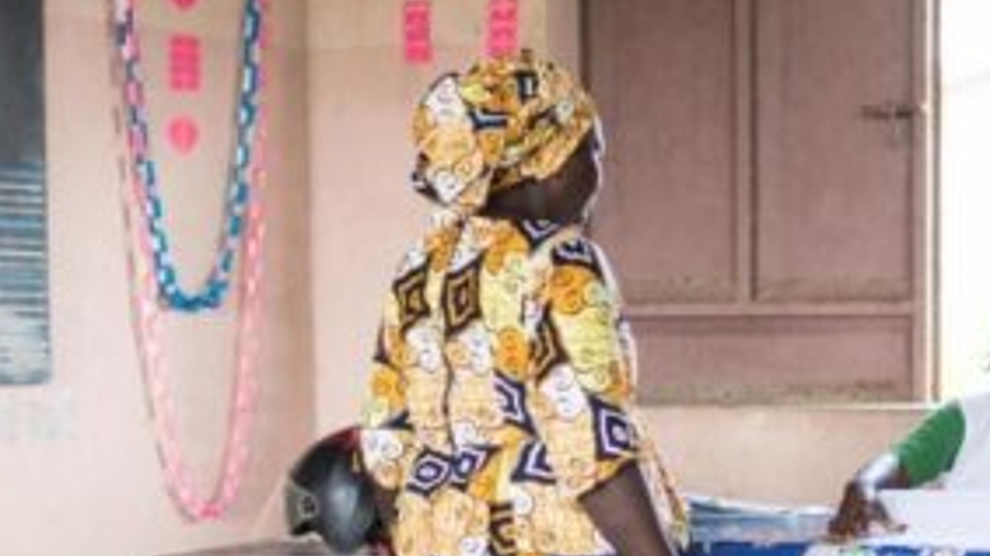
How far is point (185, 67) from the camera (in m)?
6.301
